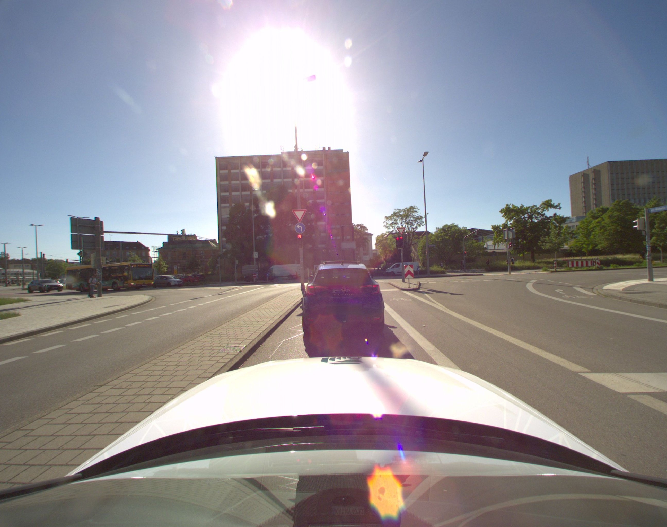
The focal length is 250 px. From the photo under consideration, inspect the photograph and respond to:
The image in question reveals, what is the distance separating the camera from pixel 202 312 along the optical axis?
8.65m

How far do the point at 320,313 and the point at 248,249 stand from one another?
171ft

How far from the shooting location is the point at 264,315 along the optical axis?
22.8 ft

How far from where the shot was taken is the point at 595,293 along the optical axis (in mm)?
10420

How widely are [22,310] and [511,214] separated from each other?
60.1 metres

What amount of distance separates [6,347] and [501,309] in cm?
1284

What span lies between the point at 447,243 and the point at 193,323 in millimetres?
41318

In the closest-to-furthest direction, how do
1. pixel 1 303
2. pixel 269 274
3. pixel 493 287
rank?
1. pixel 493 287
2. pixel 1 303
3. pixel 269 274

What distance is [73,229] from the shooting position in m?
18.7

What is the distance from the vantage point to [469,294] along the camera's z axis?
36.5 ft

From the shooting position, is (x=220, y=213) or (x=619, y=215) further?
(x=220, y=213)

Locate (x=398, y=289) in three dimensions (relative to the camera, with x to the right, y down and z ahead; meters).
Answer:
(3.37, 1.51, 13.90)

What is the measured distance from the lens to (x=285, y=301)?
9.46 m

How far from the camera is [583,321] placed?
241 inches

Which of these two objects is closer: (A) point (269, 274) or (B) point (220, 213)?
(A) point (269, 274)

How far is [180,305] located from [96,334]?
4867 millimetres

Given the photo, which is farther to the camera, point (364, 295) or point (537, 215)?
point (537, 215)

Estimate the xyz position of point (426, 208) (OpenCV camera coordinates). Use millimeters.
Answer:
(9109, -5495, 25880)

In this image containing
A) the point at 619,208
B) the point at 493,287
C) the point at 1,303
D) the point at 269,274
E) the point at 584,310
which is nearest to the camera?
the point at 584,310

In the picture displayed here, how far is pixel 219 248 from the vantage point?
79.4 meters

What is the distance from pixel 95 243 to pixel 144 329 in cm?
1920

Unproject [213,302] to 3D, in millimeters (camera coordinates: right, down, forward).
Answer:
(-5784, 1854, 11590)

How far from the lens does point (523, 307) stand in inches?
312
